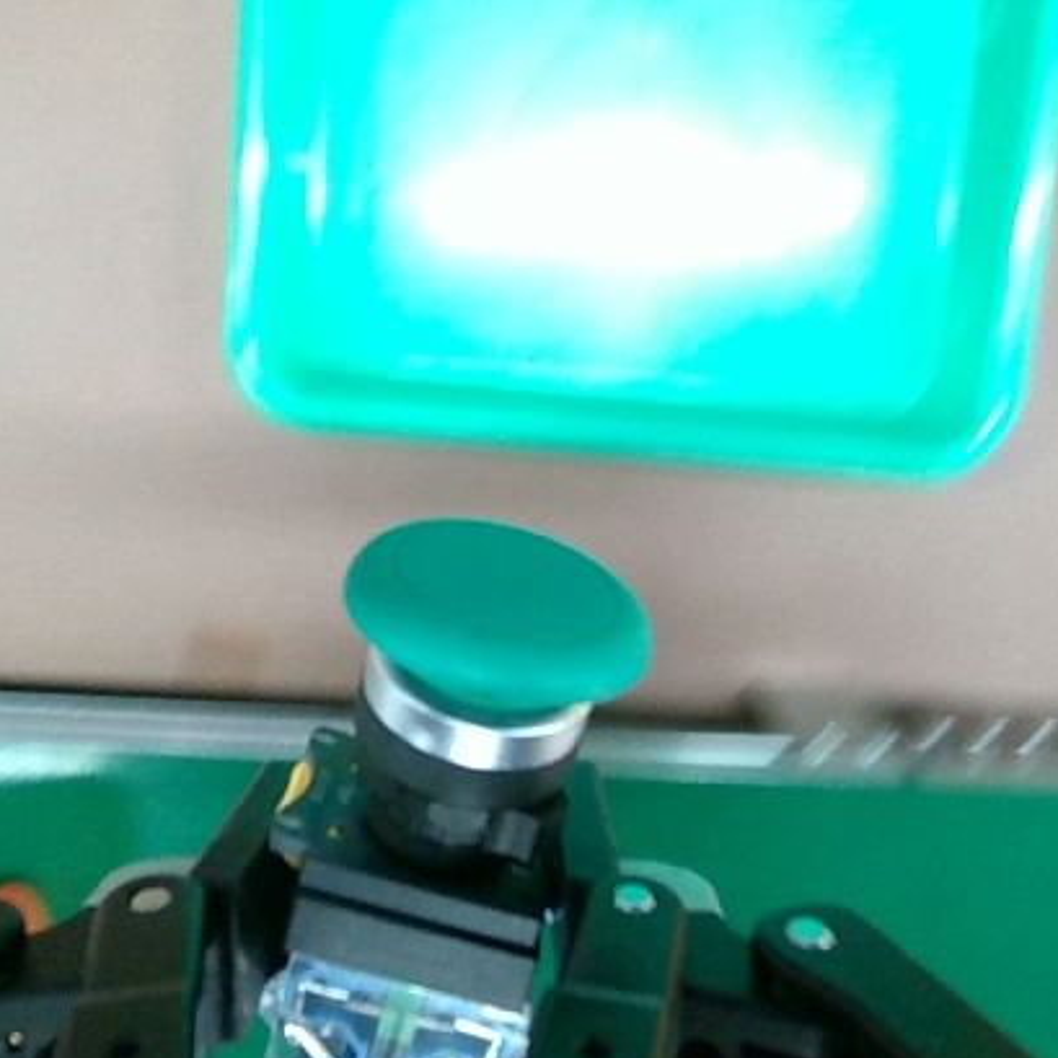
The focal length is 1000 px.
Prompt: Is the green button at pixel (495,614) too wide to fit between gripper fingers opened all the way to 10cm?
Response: no

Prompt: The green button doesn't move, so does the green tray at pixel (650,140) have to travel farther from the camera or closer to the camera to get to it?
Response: closer

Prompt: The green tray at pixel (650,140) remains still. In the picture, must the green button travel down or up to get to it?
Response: up

